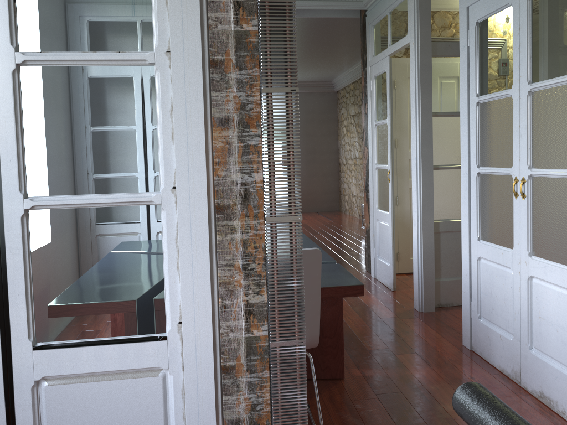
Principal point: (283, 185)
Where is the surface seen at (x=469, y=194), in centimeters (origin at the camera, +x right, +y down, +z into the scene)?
(118, 6, 312)

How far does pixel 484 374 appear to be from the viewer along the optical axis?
9.23ft

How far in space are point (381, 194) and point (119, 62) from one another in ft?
12.1

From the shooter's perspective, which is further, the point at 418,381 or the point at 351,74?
the point at 351,74

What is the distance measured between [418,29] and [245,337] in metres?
3.08

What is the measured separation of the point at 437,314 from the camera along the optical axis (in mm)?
3891

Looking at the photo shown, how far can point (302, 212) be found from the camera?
11.4 meters

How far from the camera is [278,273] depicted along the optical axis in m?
1.53

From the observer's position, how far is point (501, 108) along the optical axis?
2.77 metres

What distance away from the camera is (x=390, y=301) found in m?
4.27

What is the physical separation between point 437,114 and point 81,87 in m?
3.13

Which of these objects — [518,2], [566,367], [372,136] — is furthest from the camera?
[372,136]

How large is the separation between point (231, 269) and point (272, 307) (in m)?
0.18

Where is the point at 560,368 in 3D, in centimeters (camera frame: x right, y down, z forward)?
(133, 88, 235)

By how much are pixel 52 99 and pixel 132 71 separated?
252 mm

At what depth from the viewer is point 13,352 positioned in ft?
4.86

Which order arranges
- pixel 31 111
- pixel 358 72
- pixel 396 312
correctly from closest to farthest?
pixel 31 111, pixel 396 312, pixel 358 72

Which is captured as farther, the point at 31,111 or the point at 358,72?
the point at 358,72

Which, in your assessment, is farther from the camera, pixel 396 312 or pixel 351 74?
pixel 351 74

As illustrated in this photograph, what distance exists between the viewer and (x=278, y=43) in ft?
4.91

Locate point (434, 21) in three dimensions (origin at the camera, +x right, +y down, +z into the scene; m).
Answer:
(1.60, -1.72, 5.17)

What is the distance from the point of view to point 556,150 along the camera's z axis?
233cm

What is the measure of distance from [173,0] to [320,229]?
291 inches
